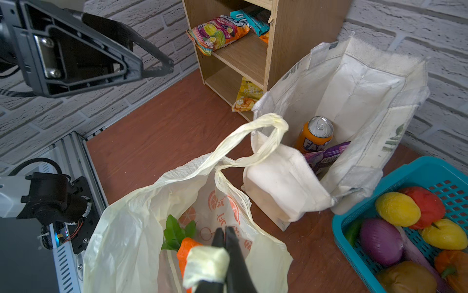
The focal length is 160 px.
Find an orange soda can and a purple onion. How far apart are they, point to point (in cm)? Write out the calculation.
Orange soda can: pixel (316, 135), depth ≈ 35.6 cm
Purple onion: pixel (379, 235), depth ≈ 30.1 cm
Offset across the image ≈ 19.3 cm
Depth offset = 35.6 - 30.1 = 5.5 cm
Total distance = √(offset across the image² + depth offset²) = √(19.3² + 5.5²) = 20.1 cm
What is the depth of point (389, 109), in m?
0.244
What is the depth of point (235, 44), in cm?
46.8
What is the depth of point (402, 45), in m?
0.363
